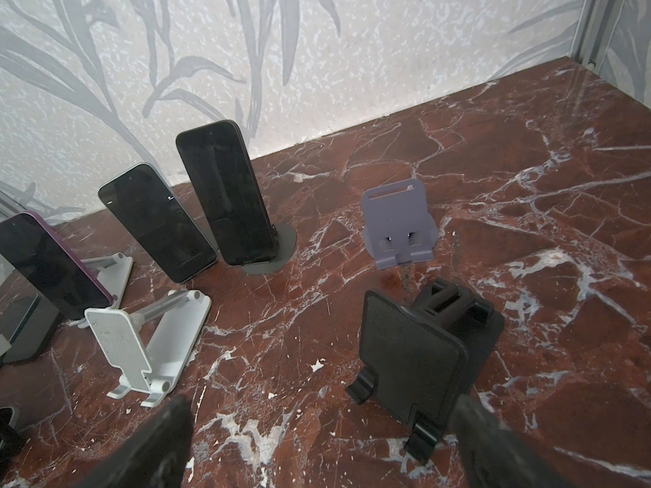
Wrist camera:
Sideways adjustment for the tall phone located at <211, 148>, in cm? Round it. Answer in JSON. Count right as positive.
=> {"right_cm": -10}
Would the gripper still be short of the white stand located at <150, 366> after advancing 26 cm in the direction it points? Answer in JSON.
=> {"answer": false}
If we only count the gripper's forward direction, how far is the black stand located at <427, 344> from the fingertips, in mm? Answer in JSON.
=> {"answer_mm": 61}
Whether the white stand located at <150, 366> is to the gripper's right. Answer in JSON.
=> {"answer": false}
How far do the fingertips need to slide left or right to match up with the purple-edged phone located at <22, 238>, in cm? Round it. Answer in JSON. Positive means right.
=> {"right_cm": -36}
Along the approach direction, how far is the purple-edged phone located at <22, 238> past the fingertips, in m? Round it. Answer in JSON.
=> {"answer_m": 0.26}
